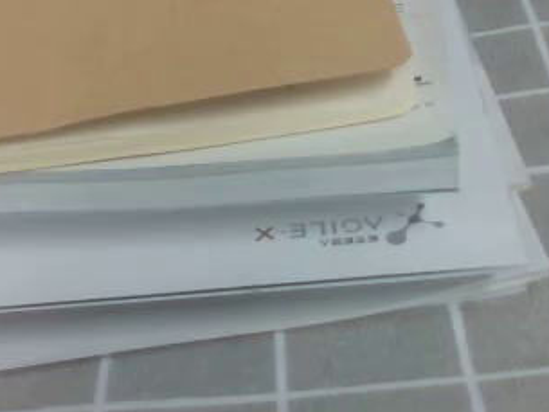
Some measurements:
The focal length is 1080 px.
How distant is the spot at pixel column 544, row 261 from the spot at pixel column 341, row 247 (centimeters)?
Approximately 6 cm
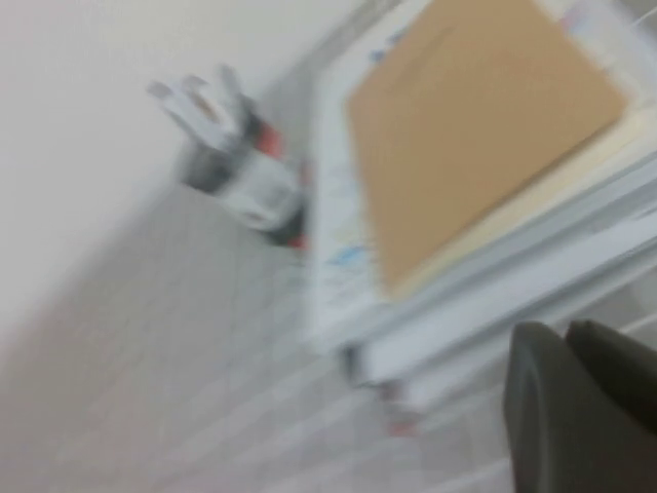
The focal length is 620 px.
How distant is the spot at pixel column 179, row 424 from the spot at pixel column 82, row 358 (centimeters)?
Approximately 32 cm
